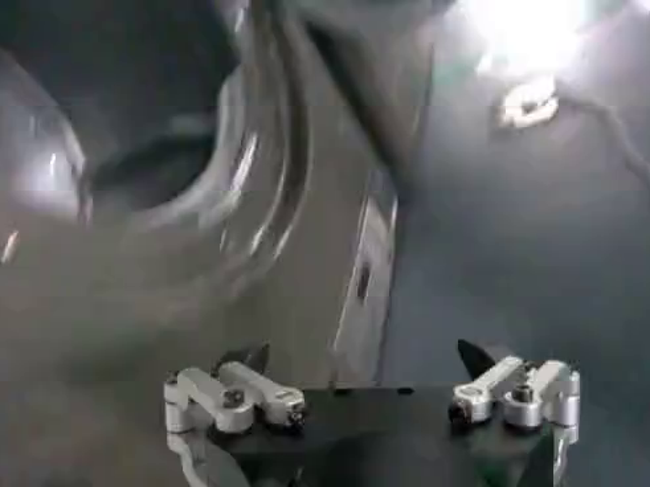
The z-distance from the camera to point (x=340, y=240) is 63.6 cm.
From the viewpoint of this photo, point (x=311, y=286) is 57.4 cm away.
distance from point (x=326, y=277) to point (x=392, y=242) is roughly 20.0 cm
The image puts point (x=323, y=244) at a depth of 60.5 cm.
